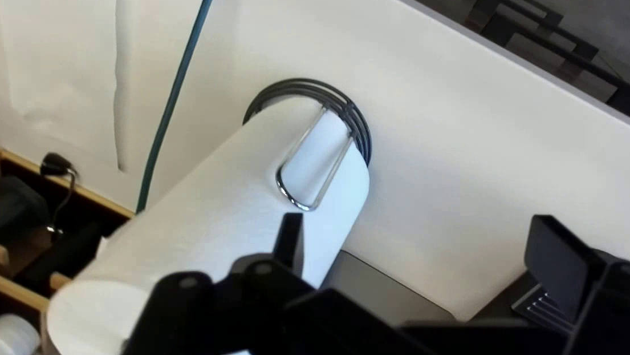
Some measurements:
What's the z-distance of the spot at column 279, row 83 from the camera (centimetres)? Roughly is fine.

49 centimetres.

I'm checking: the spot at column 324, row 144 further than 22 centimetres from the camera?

Yes.

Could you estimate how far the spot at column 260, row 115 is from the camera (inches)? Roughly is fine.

18 inches.

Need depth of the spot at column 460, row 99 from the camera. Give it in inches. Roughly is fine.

18 inches.

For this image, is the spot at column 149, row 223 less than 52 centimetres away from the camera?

Yes.

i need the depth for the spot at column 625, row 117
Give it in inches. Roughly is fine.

17 inches.

